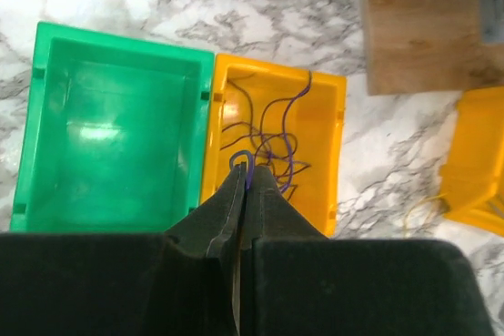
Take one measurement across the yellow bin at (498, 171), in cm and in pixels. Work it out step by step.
Real size: about 18.7 cm
Edges: (498, 87), (498, 234)
Size in pixels = 234 - 87 = 147 px
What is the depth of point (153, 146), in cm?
33.2
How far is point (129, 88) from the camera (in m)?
0.323
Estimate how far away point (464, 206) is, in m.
0.406
